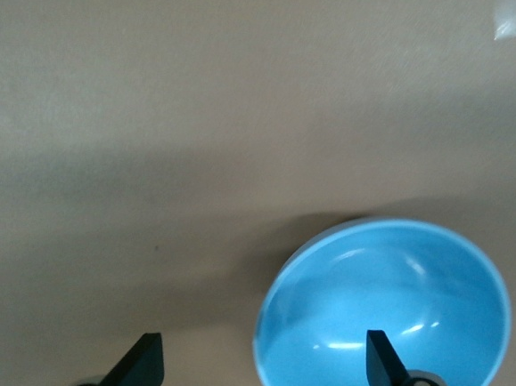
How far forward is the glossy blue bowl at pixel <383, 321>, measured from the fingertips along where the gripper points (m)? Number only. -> 0.065
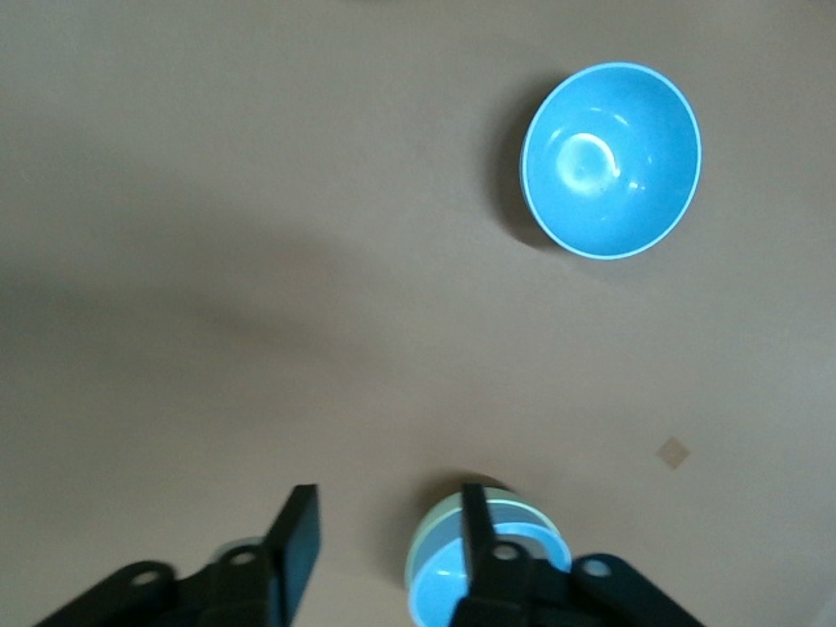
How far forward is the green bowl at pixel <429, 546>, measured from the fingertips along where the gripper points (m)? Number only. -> 0.226
